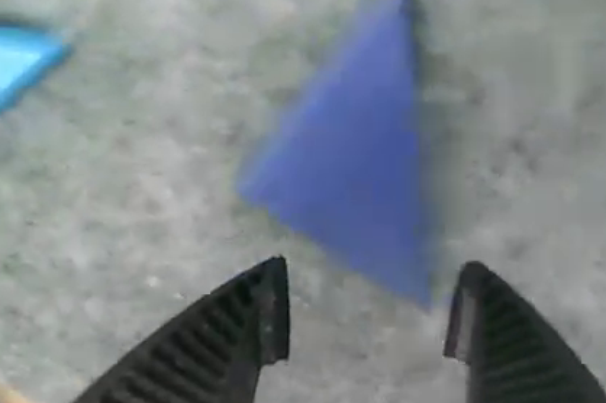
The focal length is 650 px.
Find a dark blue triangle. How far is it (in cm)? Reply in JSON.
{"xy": [337, 171], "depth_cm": 13.0}
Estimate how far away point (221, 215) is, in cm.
13.6
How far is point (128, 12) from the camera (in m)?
0.118
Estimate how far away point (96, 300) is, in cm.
14.5
